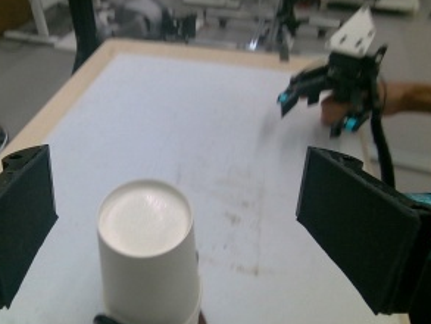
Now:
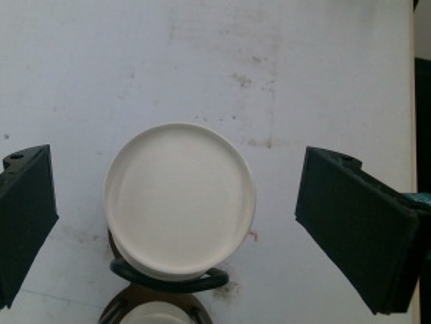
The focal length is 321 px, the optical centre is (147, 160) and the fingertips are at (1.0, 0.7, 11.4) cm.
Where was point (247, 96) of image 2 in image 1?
[237, 230]
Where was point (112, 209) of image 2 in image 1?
[100, 231]
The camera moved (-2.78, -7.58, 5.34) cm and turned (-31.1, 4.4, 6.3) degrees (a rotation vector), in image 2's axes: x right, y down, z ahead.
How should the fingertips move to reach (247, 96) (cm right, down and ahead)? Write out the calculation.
Same point in image 1: (237, 230)
Lens distortion: small
Corrected for the turn = (237, 230) rotated by (31.1, -4.4, -6.3) degrees = (211, 42)
Parallax in y = 42 - 96 = -54 px
Pixels from centre = 42 - 160 = -118 px
Depth = (focal length × move down - pixels from centre × move ahead) / parallax = (321 × (-7.58) - (-118) × 5.34) / (-54) = (-2433.18 - (-630.12)) / (-54) = -1803.06 / (-54) = 33.4 cm
Right of the camera = (x - centre x) × depth / focal length = (247 - 147) × 33.4 / 321 = 10.4 cm
Down from the camera = (y - centre y) × depth / focal length = (96 - 160) × 33.4 / 321 = -6.7 cm
Offset = (right, down, depth) - fingertips = (10.4, -6.7, 33.4) - (1.0, 0.7, 11.4) = (9.4, -7.4, 22.0) cm
Between the fingers? no
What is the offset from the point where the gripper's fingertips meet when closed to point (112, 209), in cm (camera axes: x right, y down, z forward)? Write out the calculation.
Same point in image 1: (100, 231)
Lens distortion: small
Corrected for the turn = (100, 231) rotated by (31.1, -4.4, -6.3) degrees = (71, 58)
Parallax in y = 58 - 209 = -151 px
Pixels from centre = 58 - 160 = -102 px
Depth = (focal length × move down - pixels from centre × move ahead) / parallax = (321 × (-7.58) - (-102) × 5.34) / (-151) = (-2433.18 - (-544.68)) / (-151) = -1888.5 / (-151) = 12.5 cm
Right of the camera = (x - centre x) × depth / focal length = (112 - 147) × 12.5 / 321 = -1.4 cm
Down from the camera = (y - centre y) × depth / focal length = (209 - 160) × 12.5 / 321 = 1.9 cm
Offset = (right, down, depth) - fingertips = (-1.4, 1.9, 12.5) - (1.0, 0.7, 11.4) = (-2.4, 1.2, 1.1) cm
Between the fingers? maybe
